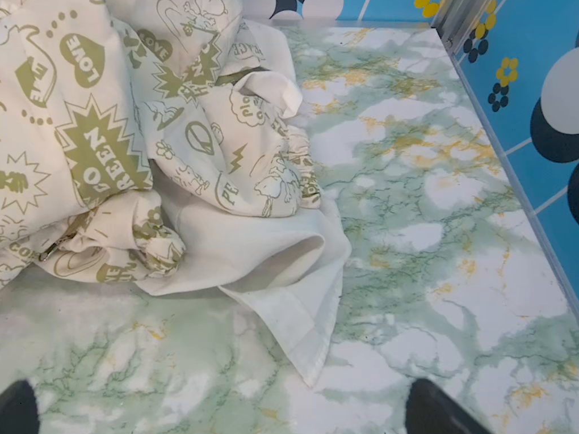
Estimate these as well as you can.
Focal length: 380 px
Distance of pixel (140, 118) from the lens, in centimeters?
24 centimeters

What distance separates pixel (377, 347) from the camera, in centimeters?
32 centimeters

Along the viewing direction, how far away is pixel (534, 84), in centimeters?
46 centimeters

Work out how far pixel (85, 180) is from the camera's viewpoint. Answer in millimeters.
206 millimeters

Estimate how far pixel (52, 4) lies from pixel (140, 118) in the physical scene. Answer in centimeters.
8 centimeters

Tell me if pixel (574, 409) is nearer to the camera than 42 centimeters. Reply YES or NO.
YES

